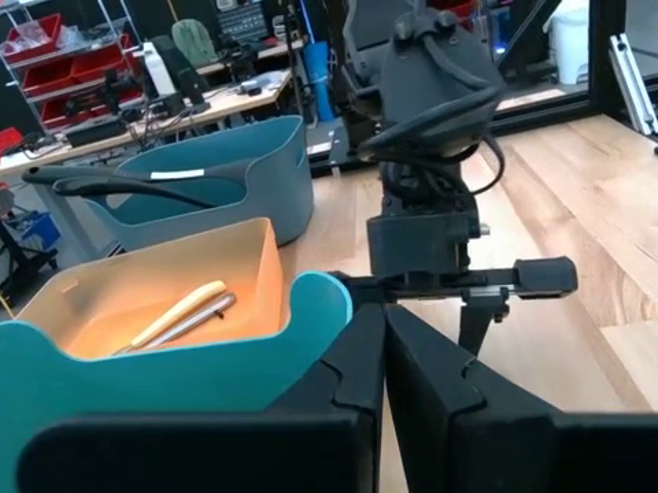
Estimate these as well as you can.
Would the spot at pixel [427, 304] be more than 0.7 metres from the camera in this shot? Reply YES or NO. NO
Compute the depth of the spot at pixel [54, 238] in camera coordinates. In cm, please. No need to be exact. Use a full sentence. Seen from the camera, the spot at pixel [54, 238] lies at a depth of 344 centimetres.
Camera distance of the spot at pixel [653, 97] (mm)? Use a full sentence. Relative to the camera, the spot at pixel [653, 97] sits at a depth of 656 millimetres.
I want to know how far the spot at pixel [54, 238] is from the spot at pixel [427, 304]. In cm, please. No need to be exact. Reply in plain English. Straight-line distance, the spot at pixel [54, 238] to the spot at pixel [427, 304]: 375 centimetres.
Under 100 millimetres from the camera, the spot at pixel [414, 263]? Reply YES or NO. NO
